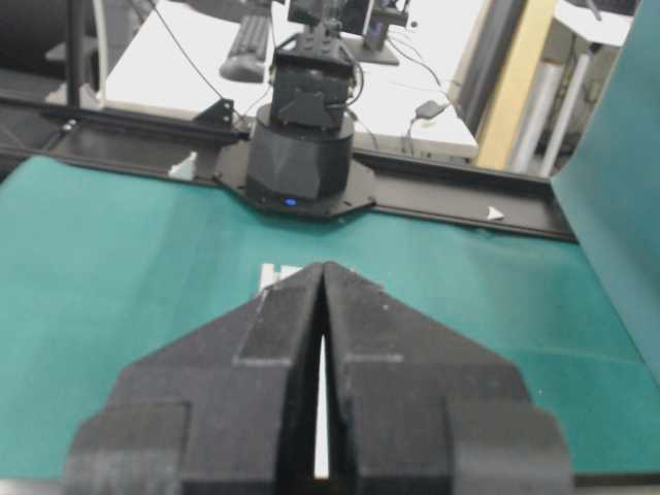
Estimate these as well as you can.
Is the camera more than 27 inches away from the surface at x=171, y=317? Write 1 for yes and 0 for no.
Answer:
0
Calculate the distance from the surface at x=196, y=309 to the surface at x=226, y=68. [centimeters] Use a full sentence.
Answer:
The segment joining the surface at x=196, y=309 and the surface at x=226, y=68 has a length of 60.4 centimeters.
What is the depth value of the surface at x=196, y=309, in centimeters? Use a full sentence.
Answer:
Measured from the camera, the surface at x=196, y=309 is 53.9 centimeters away.
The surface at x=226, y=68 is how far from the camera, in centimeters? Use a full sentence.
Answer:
From where the picture was taken, the surface at x=226, y=68 is about 103.9 centimeters away.
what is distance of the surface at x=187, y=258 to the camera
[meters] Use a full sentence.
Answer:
In camera coordinates, the surface at x=187, y=258 has a depth of 0.599 meters.
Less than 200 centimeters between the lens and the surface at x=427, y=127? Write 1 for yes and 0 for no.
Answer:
1
